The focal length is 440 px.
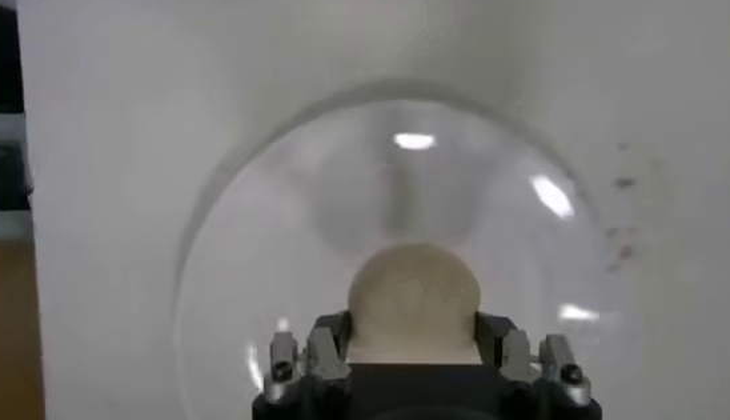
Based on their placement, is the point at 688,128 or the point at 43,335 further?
the point at 688,128

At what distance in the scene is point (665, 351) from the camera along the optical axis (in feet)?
1.25

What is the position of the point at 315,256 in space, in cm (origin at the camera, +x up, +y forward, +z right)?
(-3.7, 34.8, -3.9)

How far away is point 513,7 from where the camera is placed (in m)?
0.37

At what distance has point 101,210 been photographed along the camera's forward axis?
13.29 inches

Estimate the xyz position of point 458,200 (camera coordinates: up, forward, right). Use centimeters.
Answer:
(0.8, 35.4, 7.7)

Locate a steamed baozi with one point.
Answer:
(413, 303)

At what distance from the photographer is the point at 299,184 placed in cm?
34.0

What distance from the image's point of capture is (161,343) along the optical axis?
33.9cm

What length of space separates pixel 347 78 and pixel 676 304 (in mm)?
360

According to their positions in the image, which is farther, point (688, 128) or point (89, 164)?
point (688, 128)

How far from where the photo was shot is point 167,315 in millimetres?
340

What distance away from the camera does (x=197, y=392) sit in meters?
0.34

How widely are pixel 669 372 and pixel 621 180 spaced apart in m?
0.18

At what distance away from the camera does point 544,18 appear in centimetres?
37.1

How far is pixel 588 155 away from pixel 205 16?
13.24 inches

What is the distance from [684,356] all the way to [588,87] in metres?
0.27
